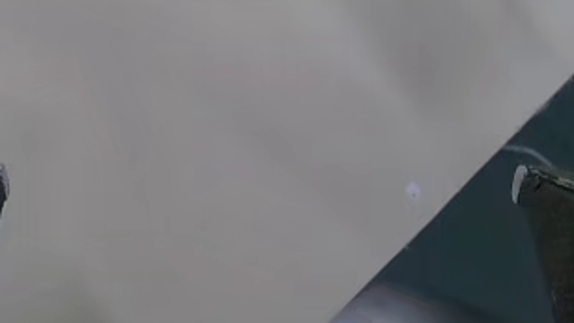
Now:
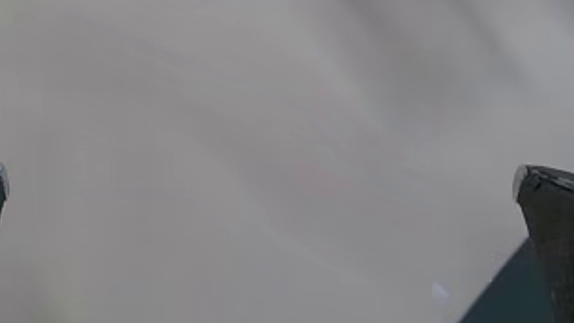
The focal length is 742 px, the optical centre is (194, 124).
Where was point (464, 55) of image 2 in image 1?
out of view
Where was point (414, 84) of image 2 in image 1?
out of view
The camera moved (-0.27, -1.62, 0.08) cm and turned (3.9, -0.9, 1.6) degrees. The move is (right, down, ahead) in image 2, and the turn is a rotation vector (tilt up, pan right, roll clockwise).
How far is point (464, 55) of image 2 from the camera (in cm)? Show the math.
Match in image 1: out of view, so can't triangulate
Depth ≈ 24.5 cm
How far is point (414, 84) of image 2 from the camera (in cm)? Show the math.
Match in image 1: out of view, so can't triangulate
Depth ≈ 22.5 cm
